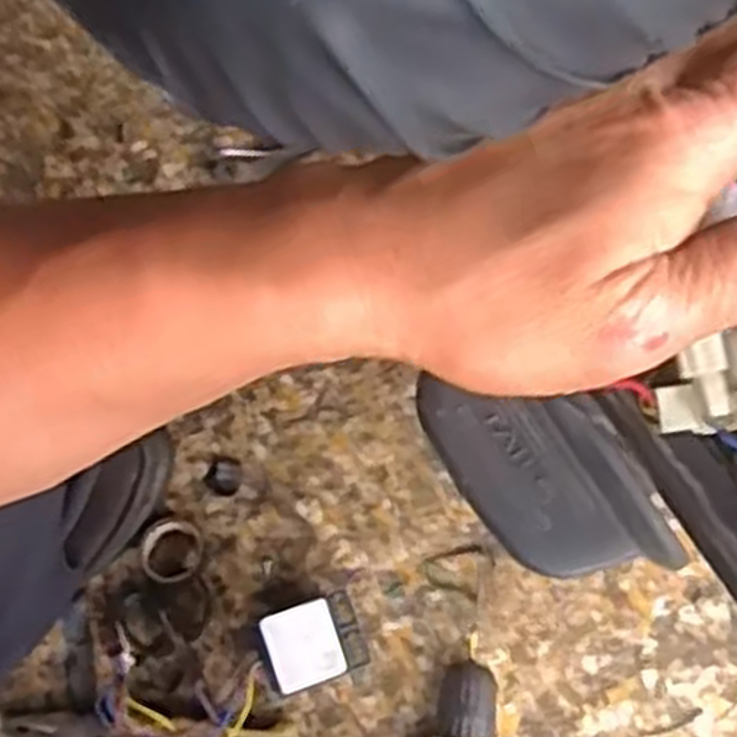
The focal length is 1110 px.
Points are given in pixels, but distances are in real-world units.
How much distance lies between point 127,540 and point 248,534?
0.09 m

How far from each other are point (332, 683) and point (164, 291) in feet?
1.82

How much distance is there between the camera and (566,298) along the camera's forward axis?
0.25 meters

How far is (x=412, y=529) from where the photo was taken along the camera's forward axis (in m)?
0.80

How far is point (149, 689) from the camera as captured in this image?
0.76 m

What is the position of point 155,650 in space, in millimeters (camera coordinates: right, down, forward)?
(-146, 193, 769)

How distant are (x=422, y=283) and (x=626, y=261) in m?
0.05

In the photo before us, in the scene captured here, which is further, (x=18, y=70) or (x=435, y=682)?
(x=18, y=70)

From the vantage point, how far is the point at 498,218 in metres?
0.26

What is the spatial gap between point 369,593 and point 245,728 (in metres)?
0.12

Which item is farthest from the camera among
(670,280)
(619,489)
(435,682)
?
(435,682)

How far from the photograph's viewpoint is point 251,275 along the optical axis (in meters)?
0.27

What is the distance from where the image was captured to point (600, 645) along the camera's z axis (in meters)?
0.78

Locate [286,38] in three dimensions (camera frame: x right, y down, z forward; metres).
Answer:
(-0.015, -0.060, 0.200)

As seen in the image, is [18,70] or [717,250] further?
[18,70]

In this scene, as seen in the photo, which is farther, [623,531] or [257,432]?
[257,432]

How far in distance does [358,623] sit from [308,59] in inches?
24.48

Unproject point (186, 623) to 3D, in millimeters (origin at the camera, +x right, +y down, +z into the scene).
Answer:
(-126, 176, 775)

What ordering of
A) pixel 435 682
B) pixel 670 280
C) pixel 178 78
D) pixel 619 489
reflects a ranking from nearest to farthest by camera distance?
1. pixel 178 78
2. pixel 670 280
3. pixel 619 489
4. pixel 435 682

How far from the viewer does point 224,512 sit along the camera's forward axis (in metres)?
0.79

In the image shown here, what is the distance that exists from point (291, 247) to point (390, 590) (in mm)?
546

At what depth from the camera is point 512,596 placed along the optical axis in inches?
30.96

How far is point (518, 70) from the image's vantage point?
0.21 m
